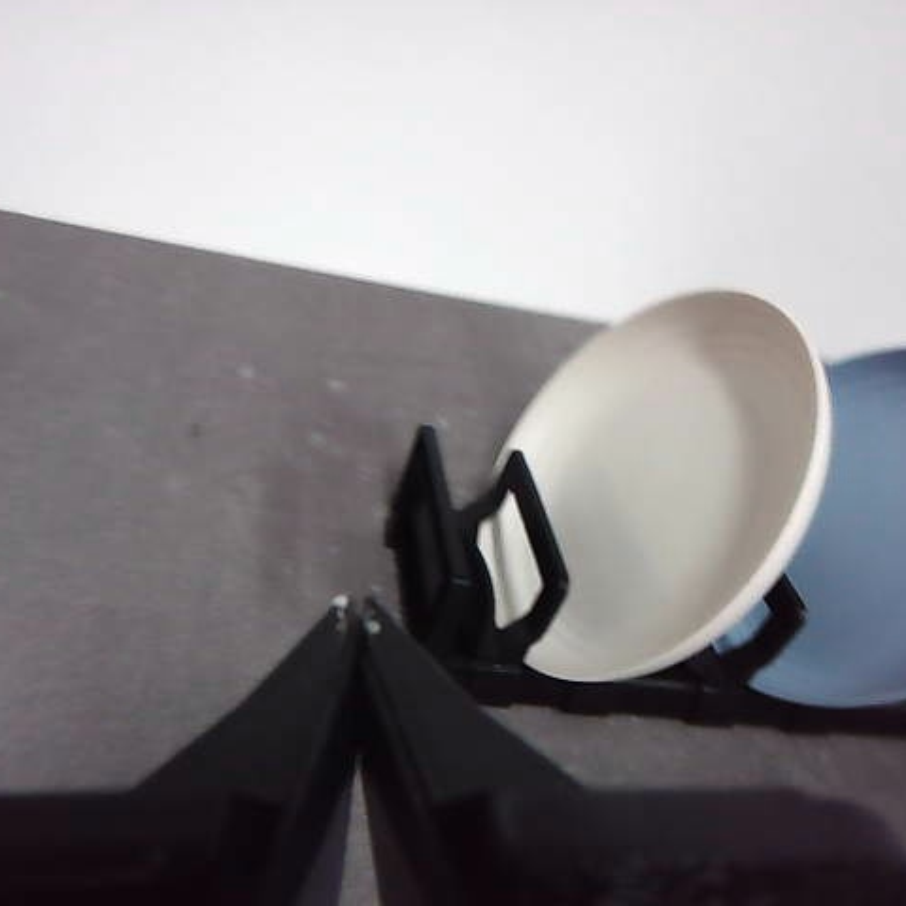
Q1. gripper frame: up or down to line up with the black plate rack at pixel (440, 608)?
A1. down

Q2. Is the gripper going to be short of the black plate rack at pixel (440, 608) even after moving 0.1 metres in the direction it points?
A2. yes

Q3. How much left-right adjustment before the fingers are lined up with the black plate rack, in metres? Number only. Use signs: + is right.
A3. 0.037

